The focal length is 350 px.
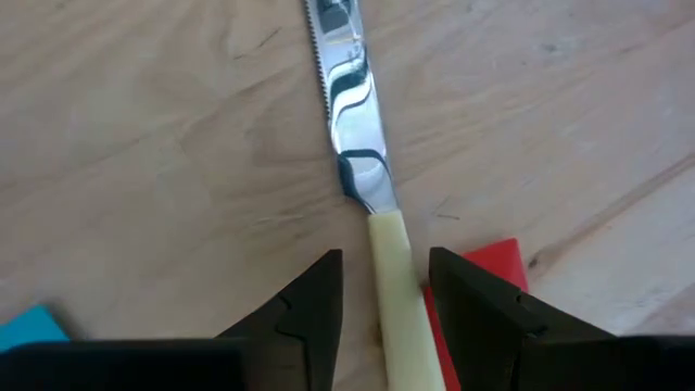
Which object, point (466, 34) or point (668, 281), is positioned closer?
point (466, 34)

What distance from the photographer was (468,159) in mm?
121

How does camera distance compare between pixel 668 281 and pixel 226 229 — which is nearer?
pixel 226 229

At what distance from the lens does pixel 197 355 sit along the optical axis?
0.035 metres

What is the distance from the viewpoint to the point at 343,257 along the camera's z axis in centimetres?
11.3

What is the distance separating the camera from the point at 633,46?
132 mm

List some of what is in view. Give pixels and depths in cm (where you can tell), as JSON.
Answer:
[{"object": "cream-handled metal knife", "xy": [353, 98], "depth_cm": 10.8}, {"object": "red utensil", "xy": [490, 266]}]

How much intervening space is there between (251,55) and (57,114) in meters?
0.054

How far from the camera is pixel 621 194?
13.6 centimetres

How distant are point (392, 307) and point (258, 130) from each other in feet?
0.225

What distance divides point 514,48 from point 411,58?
39mm

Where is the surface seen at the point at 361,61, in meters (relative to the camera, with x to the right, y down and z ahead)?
(0.003, -0.042, 0.108)

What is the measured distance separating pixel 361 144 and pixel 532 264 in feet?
0.259

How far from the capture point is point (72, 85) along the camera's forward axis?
0.094 m

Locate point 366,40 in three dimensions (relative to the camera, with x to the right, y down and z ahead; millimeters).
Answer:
(5, -50, 111)

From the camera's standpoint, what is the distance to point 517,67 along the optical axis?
123 millimetres

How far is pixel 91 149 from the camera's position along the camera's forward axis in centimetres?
9.6

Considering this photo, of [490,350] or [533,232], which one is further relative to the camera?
[533,232]
